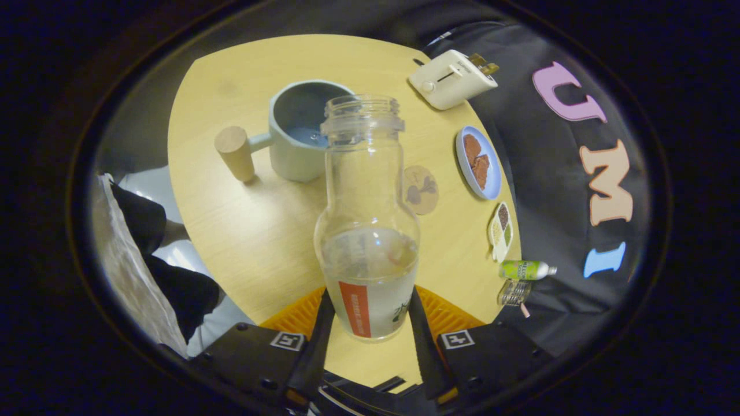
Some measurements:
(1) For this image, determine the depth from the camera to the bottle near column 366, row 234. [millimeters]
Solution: around 86 mm
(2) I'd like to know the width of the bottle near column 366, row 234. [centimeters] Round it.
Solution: around 5 cm
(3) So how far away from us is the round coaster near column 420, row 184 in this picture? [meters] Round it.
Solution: around 0.30 m
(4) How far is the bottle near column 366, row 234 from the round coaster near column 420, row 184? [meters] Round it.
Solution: around 0.24 m
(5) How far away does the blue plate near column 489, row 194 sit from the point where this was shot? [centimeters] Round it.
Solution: around 39 cm
